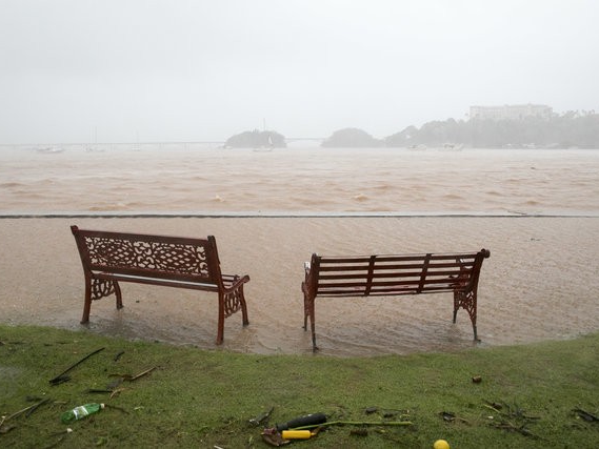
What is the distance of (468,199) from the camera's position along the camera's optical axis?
20.5 meters

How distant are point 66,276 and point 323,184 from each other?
21041mm

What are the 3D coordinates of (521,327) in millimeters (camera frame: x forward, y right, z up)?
(5747, 2602, -1209)

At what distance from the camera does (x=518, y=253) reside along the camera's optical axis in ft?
30.6

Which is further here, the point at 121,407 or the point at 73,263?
the point at 73,263

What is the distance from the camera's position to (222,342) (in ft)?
17.1

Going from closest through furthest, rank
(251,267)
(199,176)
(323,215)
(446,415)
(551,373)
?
(446,415) < (551,373) < (251,267) < (323,215) < (199,176)

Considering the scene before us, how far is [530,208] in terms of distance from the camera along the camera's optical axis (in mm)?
16930

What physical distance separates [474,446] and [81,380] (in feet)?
10.3

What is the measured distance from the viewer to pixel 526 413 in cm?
365

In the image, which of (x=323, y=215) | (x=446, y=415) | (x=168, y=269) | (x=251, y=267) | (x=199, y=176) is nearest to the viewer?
(x=446, y=415)

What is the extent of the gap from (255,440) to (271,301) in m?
3.38

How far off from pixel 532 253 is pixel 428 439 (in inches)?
276

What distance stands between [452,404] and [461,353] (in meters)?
1.14

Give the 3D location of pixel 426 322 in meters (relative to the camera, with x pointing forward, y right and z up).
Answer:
(5.95, 1.55, -1.19)

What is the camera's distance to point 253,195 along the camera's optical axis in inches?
880

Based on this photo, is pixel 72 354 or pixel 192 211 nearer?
pixel 72 354

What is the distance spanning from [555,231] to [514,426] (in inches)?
364

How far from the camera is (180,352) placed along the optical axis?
474 cm

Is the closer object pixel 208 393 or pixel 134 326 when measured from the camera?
pixel 208 393

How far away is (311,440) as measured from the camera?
3.32 metres

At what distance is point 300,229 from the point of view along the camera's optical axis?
11.5m

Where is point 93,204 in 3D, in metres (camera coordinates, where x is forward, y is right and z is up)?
(18.42, -7.87, 0.76)
